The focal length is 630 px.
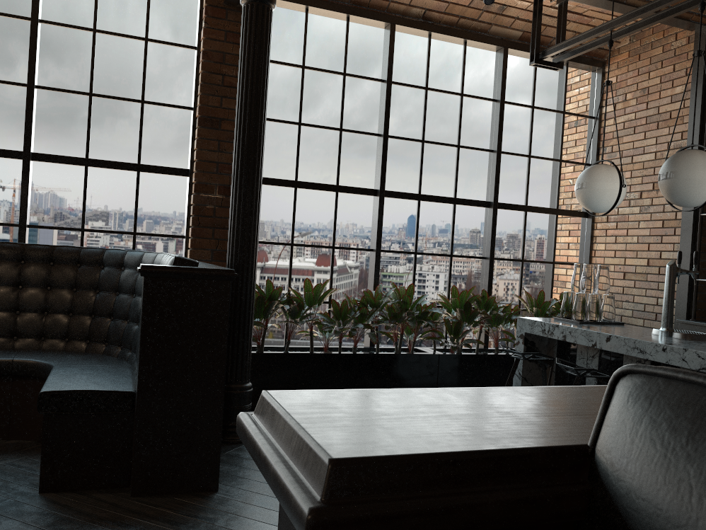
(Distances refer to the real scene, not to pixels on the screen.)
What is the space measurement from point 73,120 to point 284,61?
71.2 inches

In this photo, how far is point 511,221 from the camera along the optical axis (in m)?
6.39

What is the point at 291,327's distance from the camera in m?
5.62

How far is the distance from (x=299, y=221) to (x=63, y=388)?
284 cm

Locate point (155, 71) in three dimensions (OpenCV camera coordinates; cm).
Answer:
(-162, -158, 515)

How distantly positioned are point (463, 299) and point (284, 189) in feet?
6.22

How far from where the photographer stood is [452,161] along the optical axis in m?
6.13

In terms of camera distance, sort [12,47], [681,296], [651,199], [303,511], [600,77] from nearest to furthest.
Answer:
[303,511], [12,47], [681,296], [651,199], [600,77]

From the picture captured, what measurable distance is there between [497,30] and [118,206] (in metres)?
3.91

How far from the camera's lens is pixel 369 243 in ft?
19.2

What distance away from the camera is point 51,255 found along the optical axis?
4401 millimetres

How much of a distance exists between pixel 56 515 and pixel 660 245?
5.31 metres

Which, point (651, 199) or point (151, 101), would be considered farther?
point (651, 199)

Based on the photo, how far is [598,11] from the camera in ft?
19.2

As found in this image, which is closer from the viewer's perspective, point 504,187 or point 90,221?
point 90,221

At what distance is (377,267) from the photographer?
19.0 ft

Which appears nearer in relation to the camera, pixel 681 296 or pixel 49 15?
pixel 49 15

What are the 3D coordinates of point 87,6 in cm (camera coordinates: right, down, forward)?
(-209, -203, 495)

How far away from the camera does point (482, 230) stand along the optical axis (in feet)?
20.6

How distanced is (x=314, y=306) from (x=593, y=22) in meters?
3.88

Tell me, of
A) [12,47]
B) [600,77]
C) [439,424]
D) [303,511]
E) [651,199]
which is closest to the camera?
[303,511]

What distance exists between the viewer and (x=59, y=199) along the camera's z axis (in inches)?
194

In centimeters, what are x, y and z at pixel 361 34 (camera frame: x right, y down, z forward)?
(8, -212, 576)
